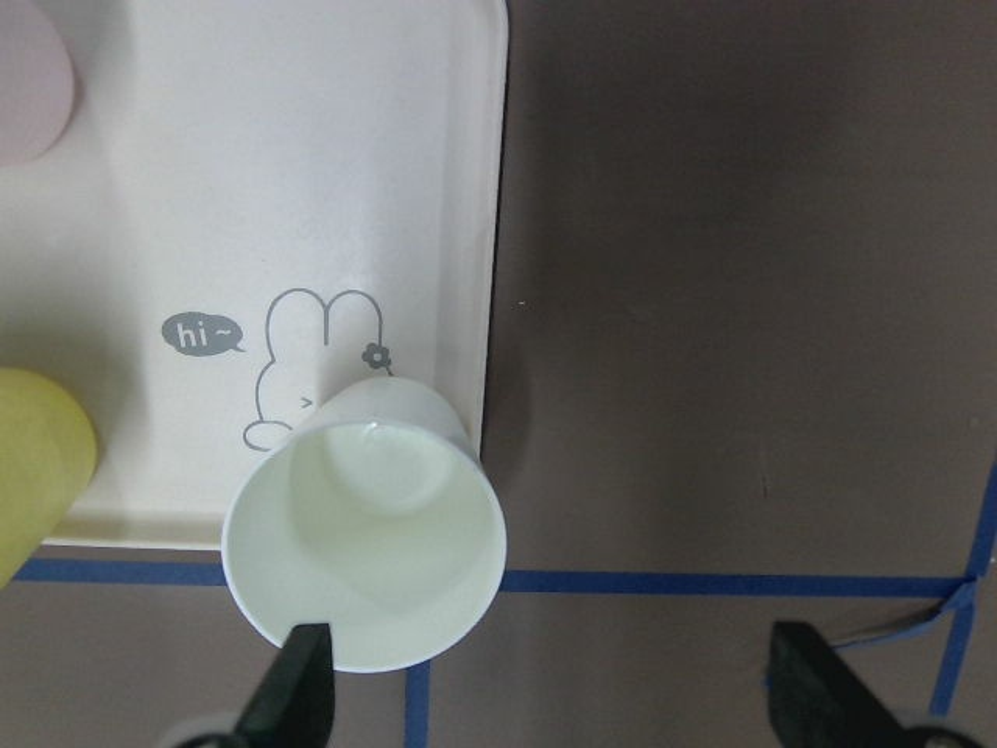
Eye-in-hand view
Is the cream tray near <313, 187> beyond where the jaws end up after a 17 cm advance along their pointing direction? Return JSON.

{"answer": false}

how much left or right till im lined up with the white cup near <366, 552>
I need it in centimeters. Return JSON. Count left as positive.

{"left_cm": 6.2}

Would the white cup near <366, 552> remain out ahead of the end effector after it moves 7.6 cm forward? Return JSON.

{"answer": true}

